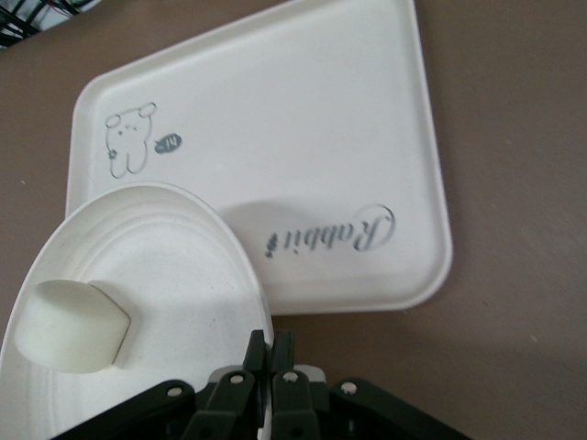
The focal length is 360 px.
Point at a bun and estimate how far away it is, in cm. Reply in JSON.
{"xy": [71, 324], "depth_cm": 18.8}
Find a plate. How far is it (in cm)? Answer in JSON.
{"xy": [174, 266], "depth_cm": 20.2}
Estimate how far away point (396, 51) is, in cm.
23.2
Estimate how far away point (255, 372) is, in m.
0.125
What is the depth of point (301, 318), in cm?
22.7
